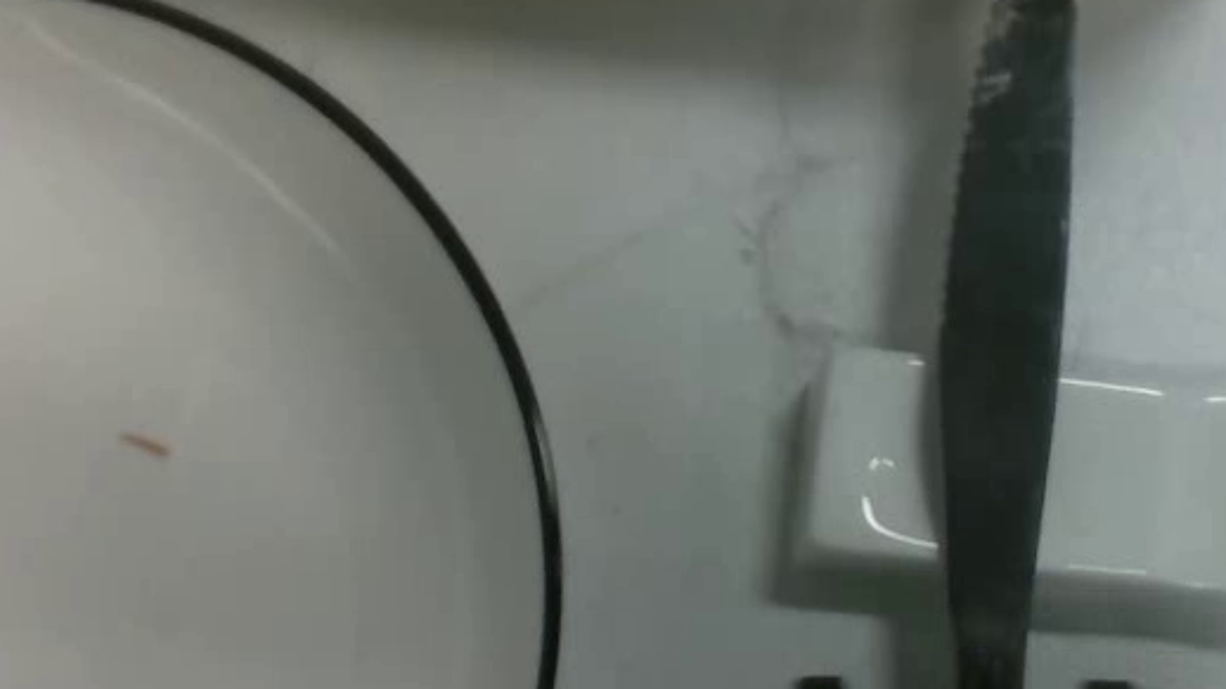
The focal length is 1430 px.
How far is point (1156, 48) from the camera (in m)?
0.229
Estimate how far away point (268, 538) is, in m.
0.210
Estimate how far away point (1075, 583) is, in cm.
20.0
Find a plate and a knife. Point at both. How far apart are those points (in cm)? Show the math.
Plate: pixel (268, 536), depth ≈ 21.0 cm
Knife: pixel (1004, 287), depth ≈ 20.4 cm
Gap in the image plane ≈ 11.2 cm
Depth gap = 21.0 - 20.4 = 0.6 cm
Total distance = √(gap in the image plane² + depth gap²) = √(11.2² + 0.6²) = 11.2 cm
